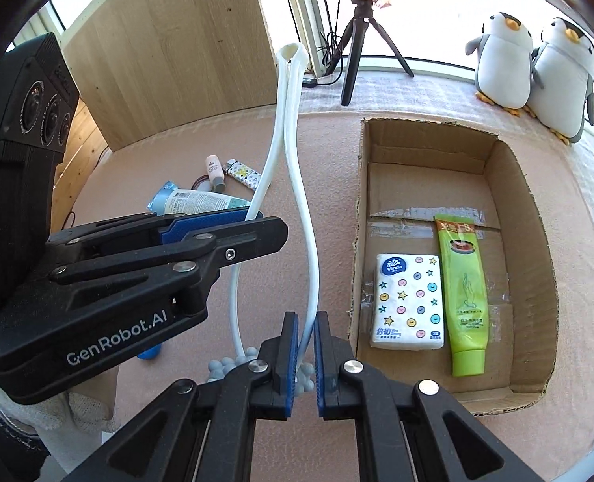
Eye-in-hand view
Looking at point (x=271, y=401) and point (x=365, y=148), the one further back is point (x=365, y=148).
Measured point to point, point (x=133, y=240) and point (x=365, y=148) are 0.215 metres apart.
From the camera's viewpoint, the closer of point (x=321, y=367) and point (x=151, y=80) is point (x=321, y=367).
As far as I can tell, point (x=133, y=240) is 0.105 metres from the camera.
distance from point (x=151, y=80) to point (x=321, y=367) is roughly 0.577 metres
The distance between the lens and point (x=187, y=138) is 0.414 metres.
As the crow flies, point (x=271, y=401) to point (x=187, y=138) is 0.480 metres.
